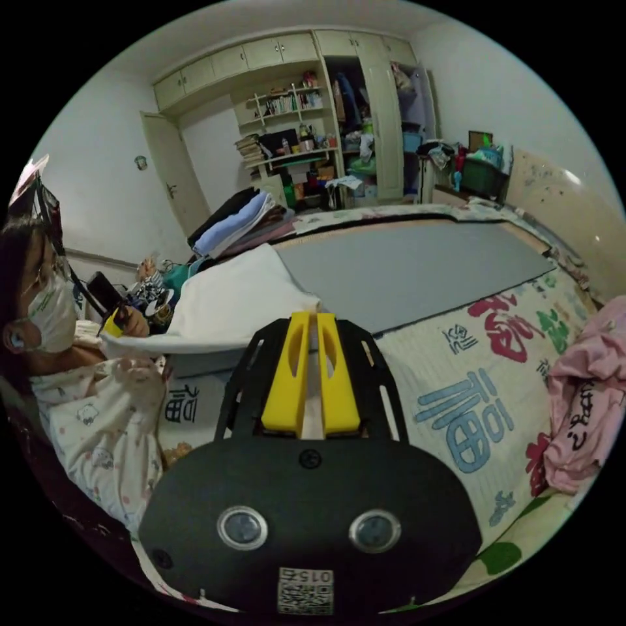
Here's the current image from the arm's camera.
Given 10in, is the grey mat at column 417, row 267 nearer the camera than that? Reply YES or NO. NO
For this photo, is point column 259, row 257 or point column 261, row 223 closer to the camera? point column 259, row 257
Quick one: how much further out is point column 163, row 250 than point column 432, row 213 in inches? 48.9
